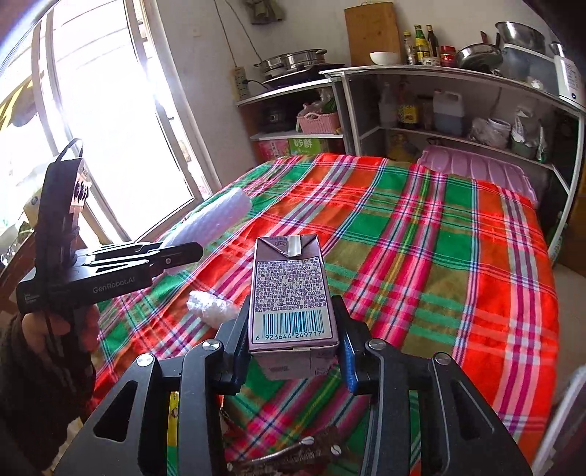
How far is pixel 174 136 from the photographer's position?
1080 millimetres

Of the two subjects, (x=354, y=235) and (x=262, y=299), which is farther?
(x=354, y=235)

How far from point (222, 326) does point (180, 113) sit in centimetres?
134.9

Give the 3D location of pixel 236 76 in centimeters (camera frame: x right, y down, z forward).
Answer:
(-33.0, -102.5, 104.8)

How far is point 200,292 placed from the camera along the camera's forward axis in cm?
21.7

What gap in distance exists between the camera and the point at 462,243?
19.5cm

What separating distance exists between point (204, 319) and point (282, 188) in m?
0.271

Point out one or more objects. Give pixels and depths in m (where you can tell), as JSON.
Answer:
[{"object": "yellow strip", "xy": [172, 421]}, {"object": "foam sleeve", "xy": [216, 218], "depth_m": 0.205}, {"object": "crumpled clear plastic wad", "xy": [211, 308]}, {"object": "milk carton", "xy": [288, 293], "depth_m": 0.100}, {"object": "dark wrapper", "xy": [293, 450]}]

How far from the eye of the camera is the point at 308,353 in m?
0.084

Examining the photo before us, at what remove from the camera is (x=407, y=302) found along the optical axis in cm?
17.1

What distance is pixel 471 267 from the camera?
17.0 centimetres

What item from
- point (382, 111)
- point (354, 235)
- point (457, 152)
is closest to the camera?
point (354, 235)

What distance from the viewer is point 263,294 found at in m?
0.100

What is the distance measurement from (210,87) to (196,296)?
130.2 cm

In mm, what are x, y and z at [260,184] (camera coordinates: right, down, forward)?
(-61, -123, 432)

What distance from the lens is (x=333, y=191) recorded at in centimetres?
33.8

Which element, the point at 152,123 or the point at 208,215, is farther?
the point at 152,123

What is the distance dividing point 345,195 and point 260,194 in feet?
0.513
